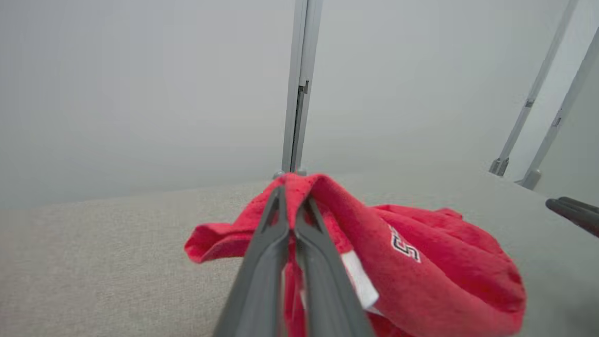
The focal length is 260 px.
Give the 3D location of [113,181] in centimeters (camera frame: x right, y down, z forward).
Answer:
(-40.5, 2.8, 54.3)

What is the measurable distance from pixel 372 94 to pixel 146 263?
0.667 metres

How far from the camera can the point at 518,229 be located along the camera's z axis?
415mm

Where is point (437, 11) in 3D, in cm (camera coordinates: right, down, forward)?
(38.2, -43.7, 68.2)

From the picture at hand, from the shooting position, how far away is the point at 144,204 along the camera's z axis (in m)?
0.333

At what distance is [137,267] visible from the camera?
24.0cm

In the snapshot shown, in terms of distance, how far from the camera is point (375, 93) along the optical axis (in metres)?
0.725

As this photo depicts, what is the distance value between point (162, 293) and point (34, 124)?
465 mm

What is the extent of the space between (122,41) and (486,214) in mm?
718

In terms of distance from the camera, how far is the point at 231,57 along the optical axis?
20.81 inches

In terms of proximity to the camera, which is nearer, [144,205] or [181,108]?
[144,205]

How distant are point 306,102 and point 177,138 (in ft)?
1.051

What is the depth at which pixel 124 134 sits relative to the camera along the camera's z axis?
1.670 ft

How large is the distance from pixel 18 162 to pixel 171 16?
1.316 ft

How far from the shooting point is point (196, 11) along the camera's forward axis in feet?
1.522

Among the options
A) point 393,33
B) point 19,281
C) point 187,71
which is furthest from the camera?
point 393,33

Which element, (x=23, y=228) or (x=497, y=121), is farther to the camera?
(x=497, y=121)

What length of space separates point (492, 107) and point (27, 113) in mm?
1368

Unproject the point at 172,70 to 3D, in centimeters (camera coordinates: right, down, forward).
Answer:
(-25.4, -19.7, 49.4)

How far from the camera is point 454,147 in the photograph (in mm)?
988

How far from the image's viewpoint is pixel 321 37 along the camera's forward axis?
59.2cm

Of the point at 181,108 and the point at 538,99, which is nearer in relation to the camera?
the point at 181,108

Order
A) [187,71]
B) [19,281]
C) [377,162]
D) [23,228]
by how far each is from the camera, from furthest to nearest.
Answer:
[377,162]
[187,71]
[23,228]
[19,281]
